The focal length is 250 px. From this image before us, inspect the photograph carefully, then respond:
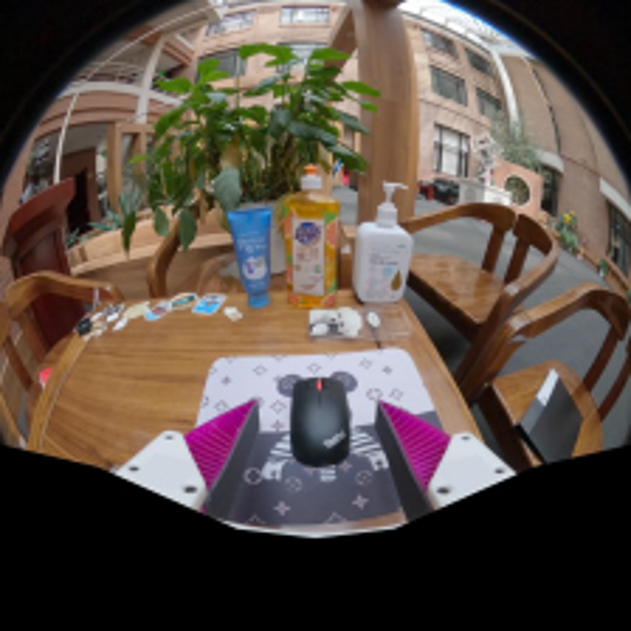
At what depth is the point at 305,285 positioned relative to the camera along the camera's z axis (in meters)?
0.381

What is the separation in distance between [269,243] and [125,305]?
0.357m

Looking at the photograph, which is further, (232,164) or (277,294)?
(232,164)

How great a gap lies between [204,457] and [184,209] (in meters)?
0.767

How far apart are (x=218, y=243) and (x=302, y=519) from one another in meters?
1.477

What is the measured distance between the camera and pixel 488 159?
3.485 meters

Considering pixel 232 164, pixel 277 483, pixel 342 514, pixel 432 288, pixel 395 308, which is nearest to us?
pixel 342 514

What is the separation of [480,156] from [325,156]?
5.650 meters

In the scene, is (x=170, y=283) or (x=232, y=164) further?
(x=170, y=283)

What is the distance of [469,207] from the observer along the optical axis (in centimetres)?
102.5

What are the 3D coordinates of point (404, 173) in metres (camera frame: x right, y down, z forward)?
(0.504, -0.808, 1.174)

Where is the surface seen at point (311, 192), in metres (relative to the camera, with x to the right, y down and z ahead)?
(-0.006, -0.170, 0.315)

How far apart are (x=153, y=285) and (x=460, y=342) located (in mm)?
1418

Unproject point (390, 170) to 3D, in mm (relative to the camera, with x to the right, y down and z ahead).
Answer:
(433, -841, 1212)

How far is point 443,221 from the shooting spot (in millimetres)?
1049

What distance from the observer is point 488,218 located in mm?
955

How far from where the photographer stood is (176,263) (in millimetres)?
1328

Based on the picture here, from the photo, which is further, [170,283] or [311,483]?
[170,283]

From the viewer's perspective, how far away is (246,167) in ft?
2.157

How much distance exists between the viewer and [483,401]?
0.476 metres

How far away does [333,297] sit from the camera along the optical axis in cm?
40.5

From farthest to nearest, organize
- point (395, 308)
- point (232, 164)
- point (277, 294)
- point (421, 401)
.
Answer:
point (232, 164), point (277, 294), point (395, 308), point (421, 401)

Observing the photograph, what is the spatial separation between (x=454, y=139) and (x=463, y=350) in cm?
705.7
